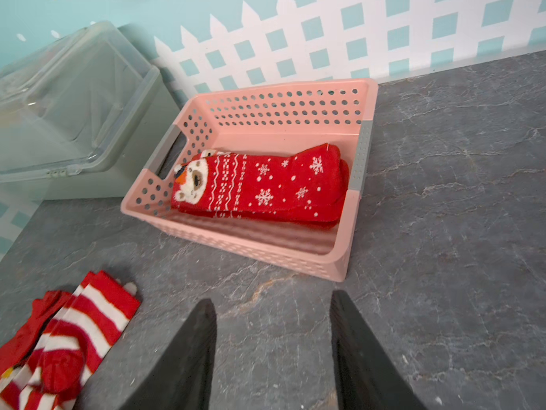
To place the striped Santa sock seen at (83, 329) at the pink basket seen at (283, 118), which direction across the image would it travel, left or right?
right
To bring the pink basket seen at (283, 118) over to the striped Santa sock, does the robot need to move it down or up in the image?
down
